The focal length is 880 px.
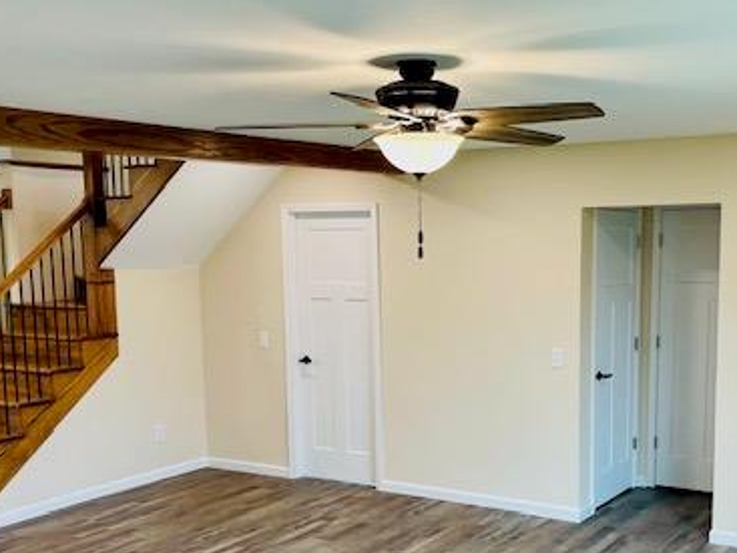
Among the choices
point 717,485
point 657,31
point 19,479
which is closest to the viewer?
point 657,31

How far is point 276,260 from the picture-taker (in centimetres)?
691

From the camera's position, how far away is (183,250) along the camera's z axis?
275 inches

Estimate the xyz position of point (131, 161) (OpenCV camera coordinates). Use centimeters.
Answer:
(-172, -82, 673)

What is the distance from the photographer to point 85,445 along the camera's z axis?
6.45m

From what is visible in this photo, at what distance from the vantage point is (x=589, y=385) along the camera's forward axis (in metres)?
5.63

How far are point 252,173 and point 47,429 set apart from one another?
2281 millimetres

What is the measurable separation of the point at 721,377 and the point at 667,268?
1398 millimetres

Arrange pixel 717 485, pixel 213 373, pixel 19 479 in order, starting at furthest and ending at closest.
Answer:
pixel 213 373, pixel 19 479, pixel 717 485

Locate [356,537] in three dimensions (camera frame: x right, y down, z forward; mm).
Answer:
(-77, 1650, 5455)

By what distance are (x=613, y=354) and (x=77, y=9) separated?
456cm

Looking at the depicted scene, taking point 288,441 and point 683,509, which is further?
point 288,441

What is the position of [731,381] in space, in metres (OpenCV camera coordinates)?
(2.17, 0.62, 5.01)

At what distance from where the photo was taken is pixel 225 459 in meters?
7.30

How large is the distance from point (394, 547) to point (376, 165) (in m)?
2.47

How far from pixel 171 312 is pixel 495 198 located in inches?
110

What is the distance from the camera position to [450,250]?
6.06 meters

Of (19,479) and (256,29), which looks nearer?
(256,29)

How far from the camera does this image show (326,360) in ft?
22.3

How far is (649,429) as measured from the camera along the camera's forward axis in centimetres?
637

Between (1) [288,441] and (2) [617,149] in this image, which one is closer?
(2) [617,149]

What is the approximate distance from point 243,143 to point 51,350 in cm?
260

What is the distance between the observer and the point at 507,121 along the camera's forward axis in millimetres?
2983
